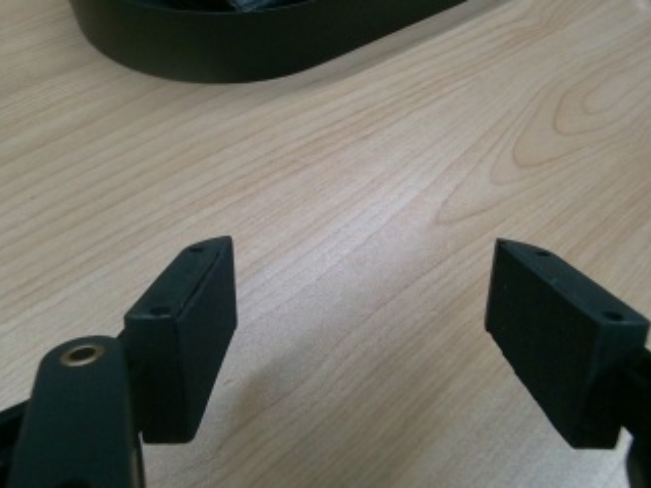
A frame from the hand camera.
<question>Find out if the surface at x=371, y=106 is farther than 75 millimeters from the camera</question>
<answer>yes</answer>
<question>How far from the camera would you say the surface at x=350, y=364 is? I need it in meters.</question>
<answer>0.121 meters</answer>
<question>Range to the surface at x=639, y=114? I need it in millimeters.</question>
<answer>192 millimeters</answer>
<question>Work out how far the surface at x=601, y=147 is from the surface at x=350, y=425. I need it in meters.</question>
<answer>0.150 meters</answer>
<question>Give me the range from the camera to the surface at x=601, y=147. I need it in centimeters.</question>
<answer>17.8 centimeters</answer>
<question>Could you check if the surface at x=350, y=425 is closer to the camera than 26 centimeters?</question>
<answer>yes</answer>
